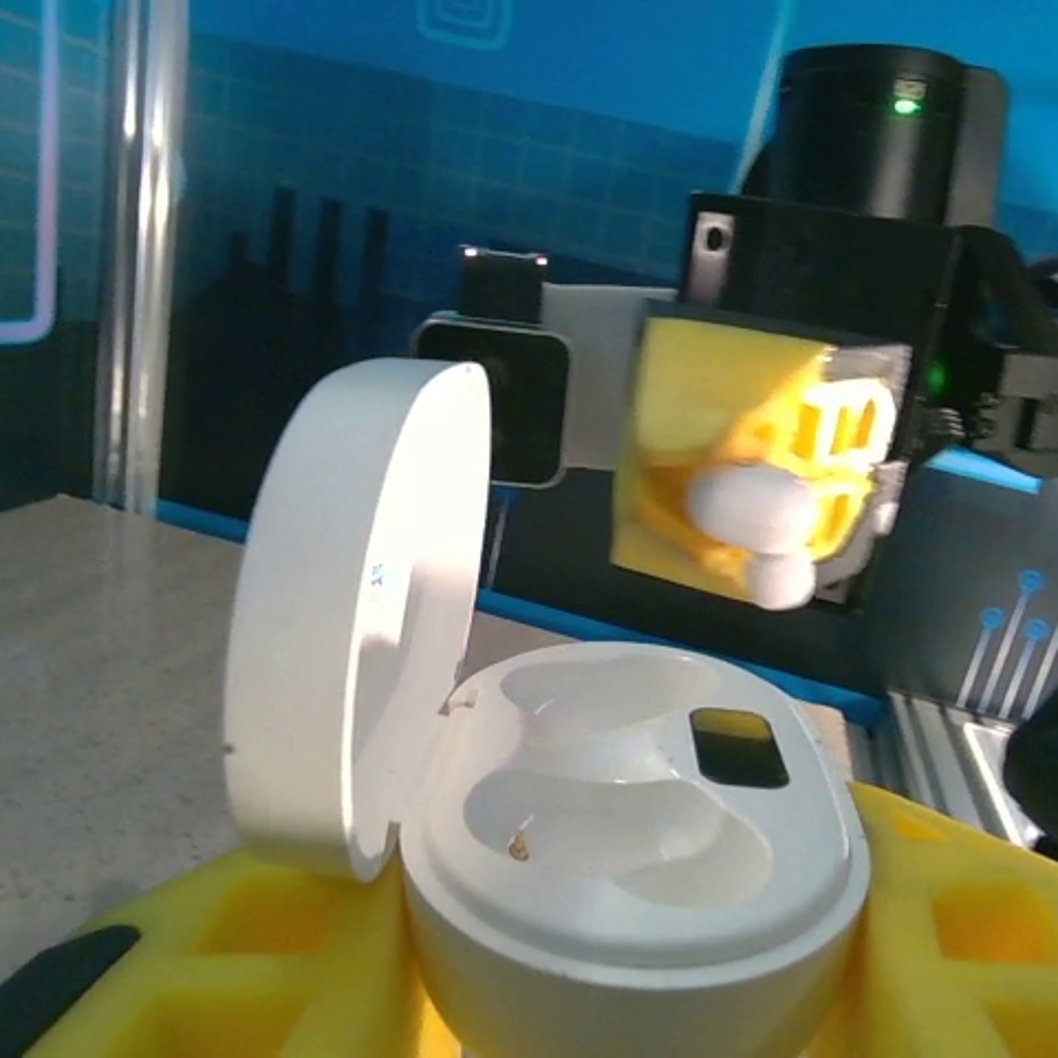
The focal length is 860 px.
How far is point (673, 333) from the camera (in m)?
0.155
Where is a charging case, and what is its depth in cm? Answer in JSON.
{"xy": [633, 849], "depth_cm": 7.1}
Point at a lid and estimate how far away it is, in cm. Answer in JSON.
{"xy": [336, 640], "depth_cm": 5.7}
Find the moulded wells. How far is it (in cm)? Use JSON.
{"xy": [578, 799], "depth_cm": 7.4}
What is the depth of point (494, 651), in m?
0.655
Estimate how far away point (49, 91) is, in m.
0.647
